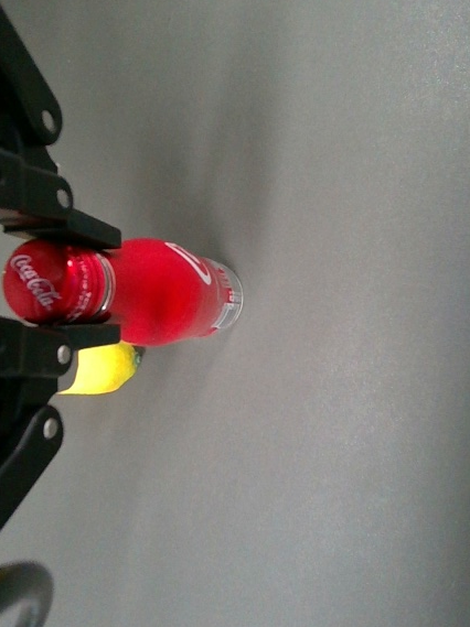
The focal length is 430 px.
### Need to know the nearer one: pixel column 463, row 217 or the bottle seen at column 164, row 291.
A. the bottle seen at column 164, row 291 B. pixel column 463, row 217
A. the bottle seen at column 164, row 291

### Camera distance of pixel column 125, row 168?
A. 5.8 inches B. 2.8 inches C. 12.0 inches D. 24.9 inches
C. 12.0 inches

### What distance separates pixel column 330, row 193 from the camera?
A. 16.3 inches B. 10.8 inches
B. 10.8 inches

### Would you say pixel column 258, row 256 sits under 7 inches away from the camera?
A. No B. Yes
A. No

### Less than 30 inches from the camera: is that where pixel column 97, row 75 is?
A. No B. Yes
B. Yes

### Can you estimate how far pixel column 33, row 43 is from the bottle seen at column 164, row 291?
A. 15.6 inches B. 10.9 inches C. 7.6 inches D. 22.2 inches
B. 10.9 inches

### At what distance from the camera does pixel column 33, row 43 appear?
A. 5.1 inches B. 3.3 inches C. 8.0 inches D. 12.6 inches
D. 12.6 inches

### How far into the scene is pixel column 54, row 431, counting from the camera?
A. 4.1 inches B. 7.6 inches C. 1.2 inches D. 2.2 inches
A. 4.1 inches

